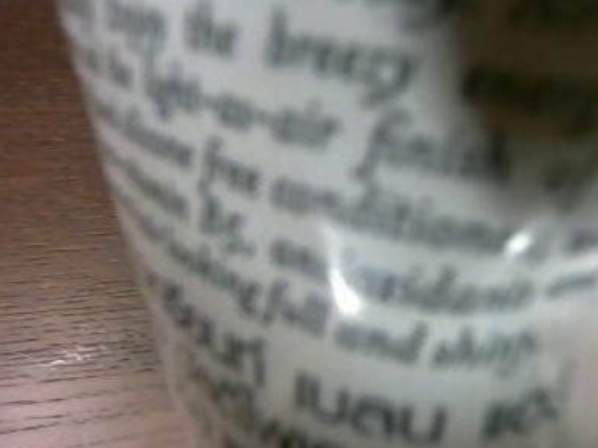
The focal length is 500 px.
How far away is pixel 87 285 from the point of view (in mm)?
154

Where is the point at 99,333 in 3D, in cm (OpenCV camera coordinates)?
(-5.9, 3.2, 15.9)

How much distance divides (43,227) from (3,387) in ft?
0.189

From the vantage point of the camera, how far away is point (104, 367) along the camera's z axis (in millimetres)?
164

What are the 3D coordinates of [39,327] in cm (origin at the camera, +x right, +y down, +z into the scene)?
(-7.6, 3.0, 16.0)

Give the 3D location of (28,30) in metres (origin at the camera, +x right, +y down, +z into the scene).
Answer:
(-0.065, -0.047, 0.129)

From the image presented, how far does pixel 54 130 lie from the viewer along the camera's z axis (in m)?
0.138

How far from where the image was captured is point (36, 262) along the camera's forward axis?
6.00 inches

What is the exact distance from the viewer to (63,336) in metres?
0.161

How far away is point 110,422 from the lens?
0.562 ft

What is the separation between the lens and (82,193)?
0.143 metres

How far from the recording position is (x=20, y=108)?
13.6cm

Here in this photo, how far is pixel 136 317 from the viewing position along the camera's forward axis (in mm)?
157
